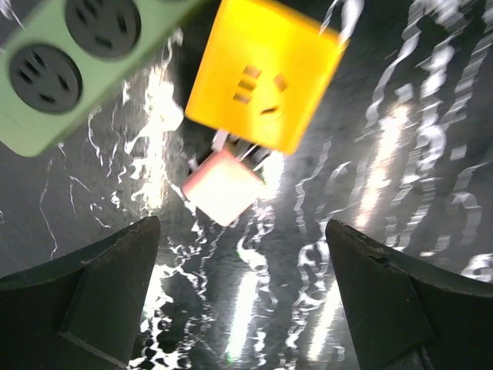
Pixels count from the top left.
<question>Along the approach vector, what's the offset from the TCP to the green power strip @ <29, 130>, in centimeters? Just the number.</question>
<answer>5.1</answer>
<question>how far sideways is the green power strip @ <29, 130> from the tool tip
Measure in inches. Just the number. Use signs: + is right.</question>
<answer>-4.8</answer>
